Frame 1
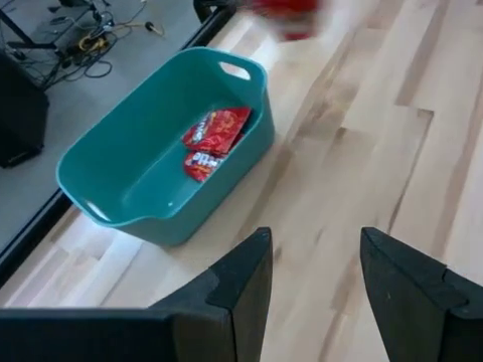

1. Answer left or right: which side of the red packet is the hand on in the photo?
Right
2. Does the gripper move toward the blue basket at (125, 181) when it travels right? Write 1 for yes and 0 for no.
0
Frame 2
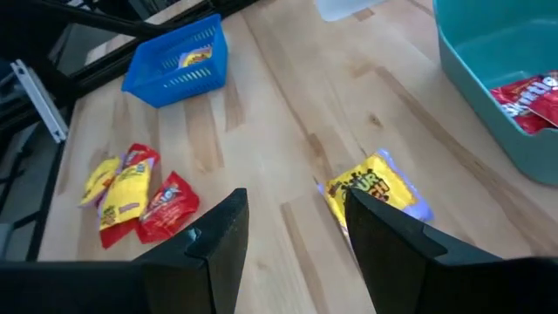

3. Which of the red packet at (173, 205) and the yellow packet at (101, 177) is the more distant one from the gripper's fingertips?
The yellow packet
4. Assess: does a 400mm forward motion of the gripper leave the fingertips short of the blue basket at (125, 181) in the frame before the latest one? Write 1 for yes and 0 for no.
0
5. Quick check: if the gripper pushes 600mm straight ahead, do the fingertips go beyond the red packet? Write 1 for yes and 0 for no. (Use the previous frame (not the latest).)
1
